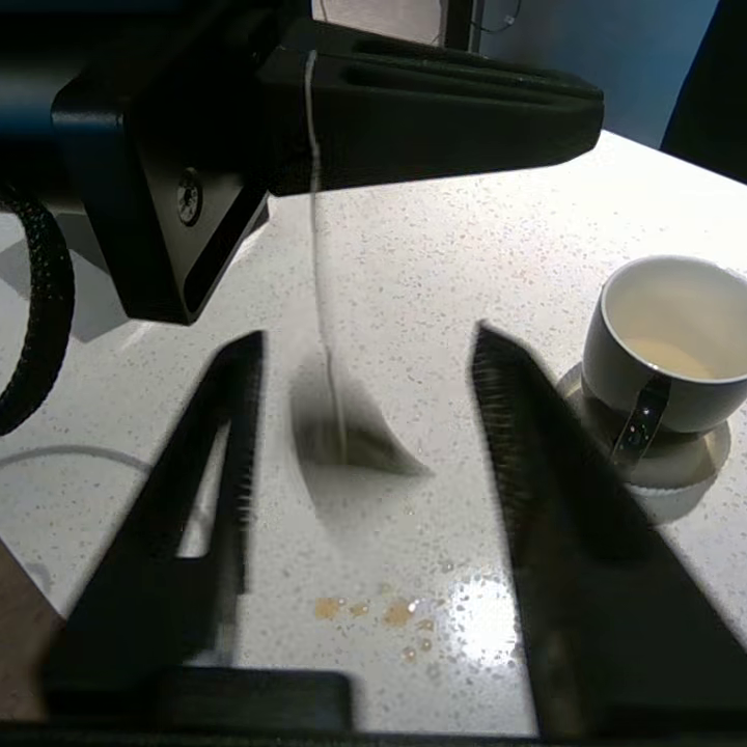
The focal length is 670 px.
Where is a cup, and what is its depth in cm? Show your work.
Pixel: (686, 333)
Endpoints: (636, 261), (714, 427)
Size in the image = sqrt((714 - 636)^2 + (427 - 261)^2) = 183 px
Actual size: about 9.8 cm
Depth = focal length * actual size / size in the image = 670 * 9.8 / 183 = 35.9 cm
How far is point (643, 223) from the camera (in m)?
0.524
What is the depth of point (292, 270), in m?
0.527
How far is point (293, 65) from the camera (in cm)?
15.2
